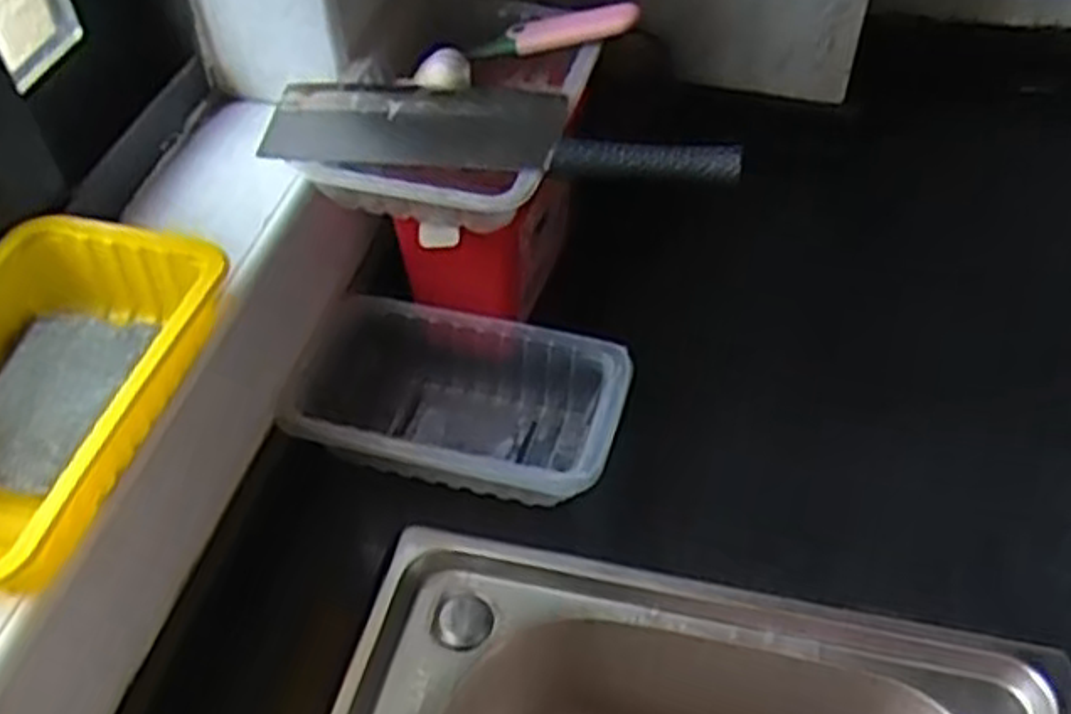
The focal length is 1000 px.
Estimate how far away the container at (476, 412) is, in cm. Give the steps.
Edges: (296, 364), (616, 436)
Real span across the view ≈ 22.4 cm
Apparent span = √((616 − 296)² + (436 − 364)²) = 328 px
Depth = focal length × real span / apparent span = 1000 × 22.4 / 328 = 68.3 cm
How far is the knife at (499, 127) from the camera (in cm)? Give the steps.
Edges: (266, 127), (744, 152)
Real span across the view ≈ 29.8 cm
Apparent span = √((744 − 266)² + (152 − 127)²) = 479 px
Depth = focal length × real span / apparent span = 1000 × 29.8 / 479 = 62.2 cm
